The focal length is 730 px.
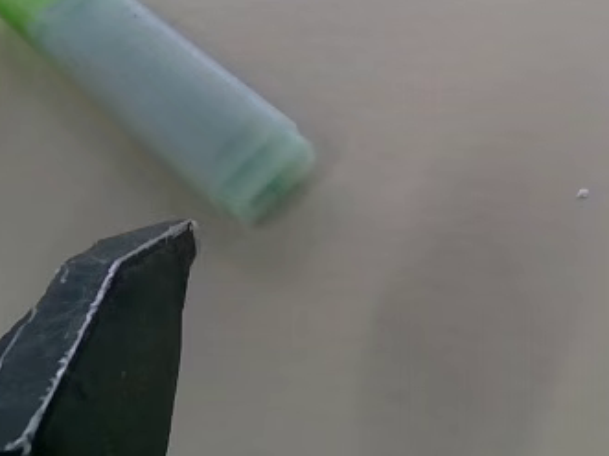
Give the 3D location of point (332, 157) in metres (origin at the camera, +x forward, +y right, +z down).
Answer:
(0.161, 0.006, -0.016)

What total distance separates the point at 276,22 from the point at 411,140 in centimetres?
4.6

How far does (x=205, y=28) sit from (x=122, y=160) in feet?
0.124

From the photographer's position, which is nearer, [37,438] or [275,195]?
[37,438]

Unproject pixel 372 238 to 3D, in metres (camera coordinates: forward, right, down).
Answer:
(0.152, 0.014, 0.002)

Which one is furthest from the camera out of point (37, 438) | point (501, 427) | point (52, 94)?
point (52, 94)

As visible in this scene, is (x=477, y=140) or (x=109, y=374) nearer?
(x=109, y=374)

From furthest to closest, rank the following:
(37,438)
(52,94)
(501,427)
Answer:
(52,94) → (501,427) → (37,438)

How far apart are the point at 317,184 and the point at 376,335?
0.036 m

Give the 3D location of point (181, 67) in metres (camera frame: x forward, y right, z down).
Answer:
(0.161, -0.027, -0.036)

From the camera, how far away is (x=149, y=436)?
3.24 inches

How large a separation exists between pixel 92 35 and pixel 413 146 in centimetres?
7.7

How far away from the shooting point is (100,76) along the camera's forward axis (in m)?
0.165

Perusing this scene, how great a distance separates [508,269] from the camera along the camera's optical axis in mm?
142

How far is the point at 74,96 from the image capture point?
0.179m

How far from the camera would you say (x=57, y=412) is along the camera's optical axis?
0.207ft

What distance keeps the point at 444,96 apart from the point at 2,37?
0.113 meters

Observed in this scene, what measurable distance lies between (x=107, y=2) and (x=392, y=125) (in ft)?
0.238

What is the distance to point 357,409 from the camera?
13.6 centimetres

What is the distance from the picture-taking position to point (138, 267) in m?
0.083

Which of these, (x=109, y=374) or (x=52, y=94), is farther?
(x=52, y=94)

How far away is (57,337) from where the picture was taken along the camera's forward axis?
0.068 meters

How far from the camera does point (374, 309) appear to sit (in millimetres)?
145
